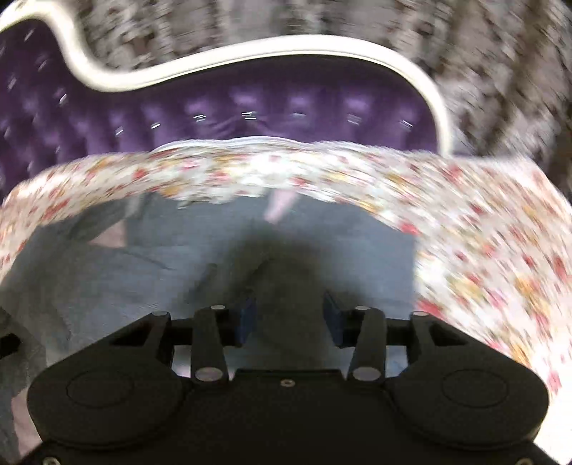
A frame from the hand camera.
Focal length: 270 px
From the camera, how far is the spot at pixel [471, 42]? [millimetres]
303 millimetres
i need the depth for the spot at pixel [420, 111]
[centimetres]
40.6 centimetres
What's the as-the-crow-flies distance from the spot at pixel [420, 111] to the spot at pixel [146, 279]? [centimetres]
48.8 centimetres
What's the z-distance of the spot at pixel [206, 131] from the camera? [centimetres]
42.9 centimetres
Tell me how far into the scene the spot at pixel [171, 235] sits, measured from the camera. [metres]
0.240 metres
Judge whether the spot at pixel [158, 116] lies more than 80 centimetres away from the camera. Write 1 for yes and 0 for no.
0
